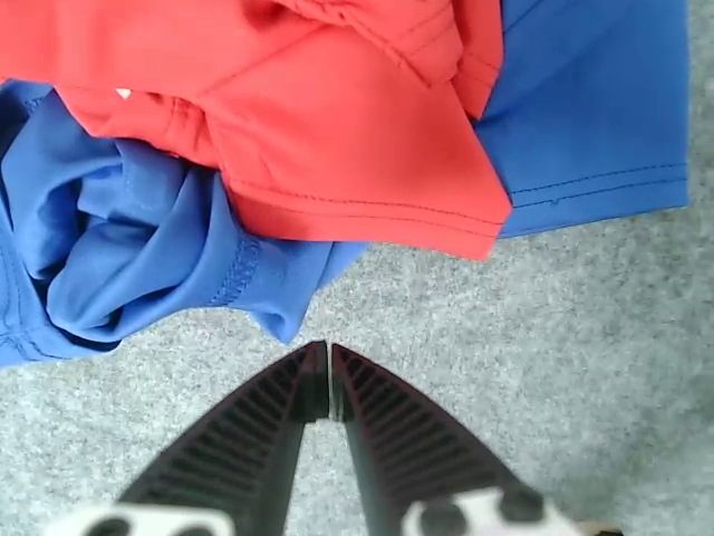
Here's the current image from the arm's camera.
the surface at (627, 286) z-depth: 21cm
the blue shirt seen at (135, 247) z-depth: 14cm
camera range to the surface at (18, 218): 17cm
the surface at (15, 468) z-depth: 25cm
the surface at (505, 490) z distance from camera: 8cm
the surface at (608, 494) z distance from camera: 25cm
